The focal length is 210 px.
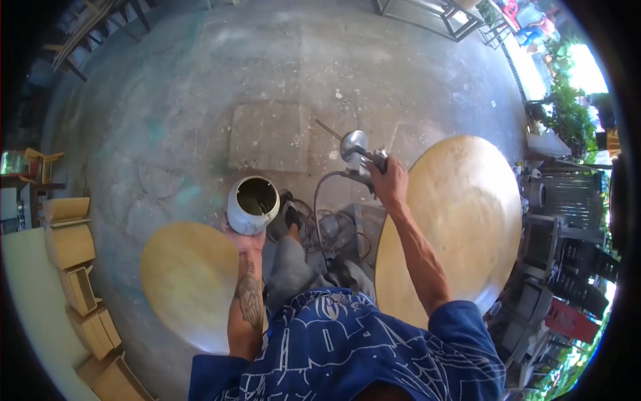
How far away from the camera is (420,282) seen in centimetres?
35.8

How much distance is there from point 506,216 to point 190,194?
80.46 inches

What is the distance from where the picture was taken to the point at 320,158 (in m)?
1.25

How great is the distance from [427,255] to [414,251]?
1.17 inches

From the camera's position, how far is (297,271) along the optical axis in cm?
62.5

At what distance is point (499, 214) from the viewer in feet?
2.66

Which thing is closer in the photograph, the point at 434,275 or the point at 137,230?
the point at 434,275

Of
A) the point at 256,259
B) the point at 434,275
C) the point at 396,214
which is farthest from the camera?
the point at 256,259

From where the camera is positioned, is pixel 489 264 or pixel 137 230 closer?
pixel 489 264

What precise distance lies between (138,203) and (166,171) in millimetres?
375

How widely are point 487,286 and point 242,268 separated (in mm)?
1296

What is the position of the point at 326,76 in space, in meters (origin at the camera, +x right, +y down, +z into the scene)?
(0.078, -0.860, 1.176)

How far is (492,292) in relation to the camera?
825mm

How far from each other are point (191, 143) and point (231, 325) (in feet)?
4.09

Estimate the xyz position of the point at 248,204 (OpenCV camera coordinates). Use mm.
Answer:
(-172, -2, 514)

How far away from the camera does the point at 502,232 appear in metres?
0.82

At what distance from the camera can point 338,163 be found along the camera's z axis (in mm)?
1265

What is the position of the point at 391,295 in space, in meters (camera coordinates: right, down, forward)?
(0.330, 0.386, 0.779)

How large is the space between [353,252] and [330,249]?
0.15m

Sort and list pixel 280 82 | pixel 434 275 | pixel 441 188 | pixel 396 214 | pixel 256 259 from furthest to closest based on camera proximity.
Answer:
1. pixel 280 82
2. pixel 441 188
3. pixel 256 259
4. pixel 396 214
5. pixel 434 275

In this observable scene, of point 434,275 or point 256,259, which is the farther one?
point 256,259

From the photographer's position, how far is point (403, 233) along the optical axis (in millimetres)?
390

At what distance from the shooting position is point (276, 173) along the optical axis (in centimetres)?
119.9
